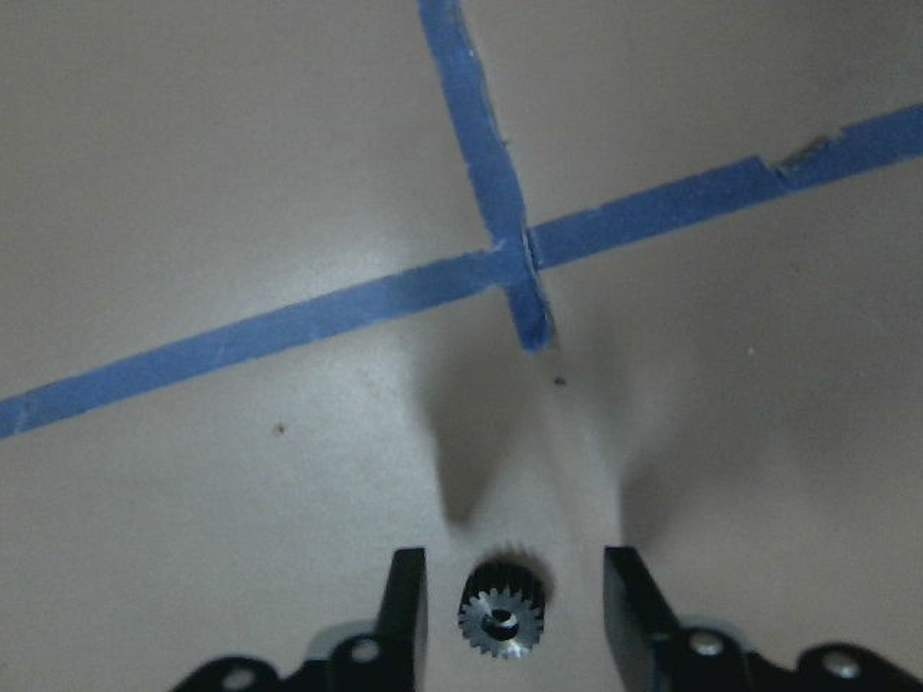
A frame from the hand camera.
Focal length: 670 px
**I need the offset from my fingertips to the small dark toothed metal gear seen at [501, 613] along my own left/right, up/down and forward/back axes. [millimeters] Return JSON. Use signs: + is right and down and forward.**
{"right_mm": -2, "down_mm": 12, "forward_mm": 10}

